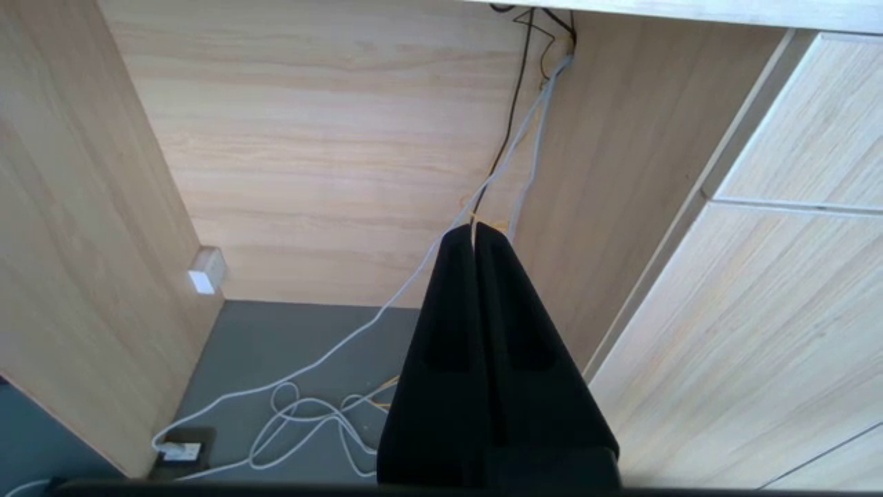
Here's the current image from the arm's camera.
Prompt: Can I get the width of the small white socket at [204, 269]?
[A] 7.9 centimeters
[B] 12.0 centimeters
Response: A

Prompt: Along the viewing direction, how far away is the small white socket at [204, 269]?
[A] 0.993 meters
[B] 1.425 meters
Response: A

